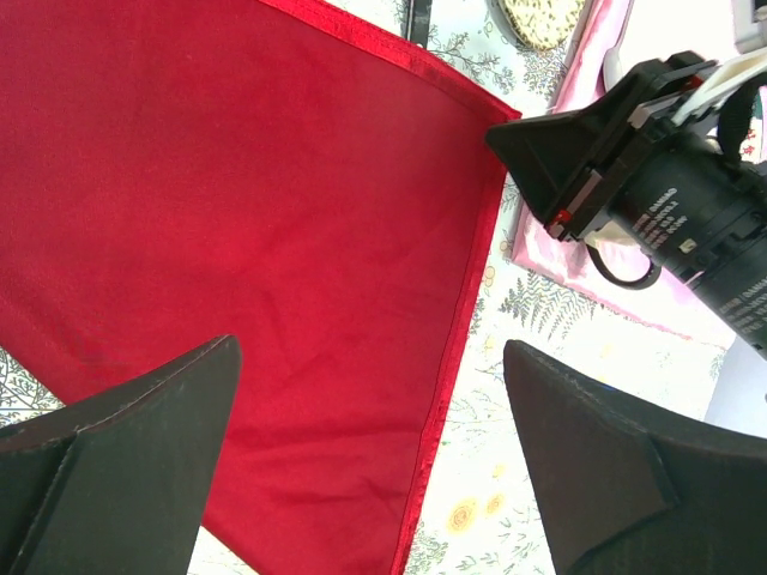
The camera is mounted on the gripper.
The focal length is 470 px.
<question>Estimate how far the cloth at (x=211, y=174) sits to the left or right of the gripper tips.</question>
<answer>8 cm left</answer>
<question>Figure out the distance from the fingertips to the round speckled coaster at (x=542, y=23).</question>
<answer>30 cm</answer>
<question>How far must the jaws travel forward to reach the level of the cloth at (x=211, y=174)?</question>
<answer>12 cm</answer>
